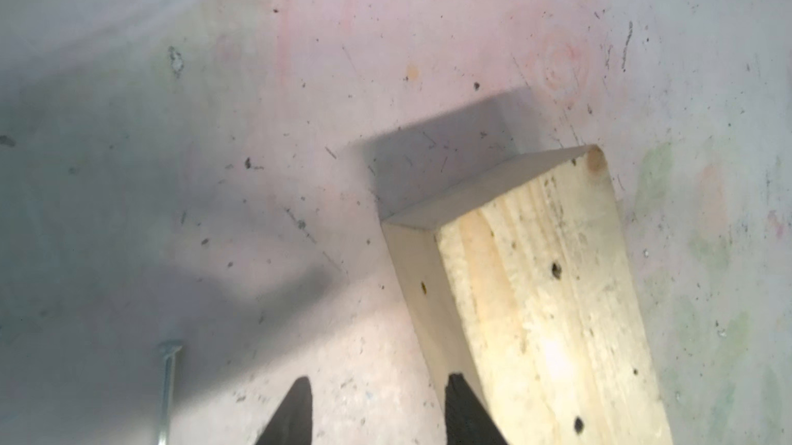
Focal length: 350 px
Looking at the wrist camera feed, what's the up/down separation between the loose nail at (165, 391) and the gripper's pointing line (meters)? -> 0.010 meters down
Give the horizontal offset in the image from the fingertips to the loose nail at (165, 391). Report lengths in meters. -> 0.064 meters to the left
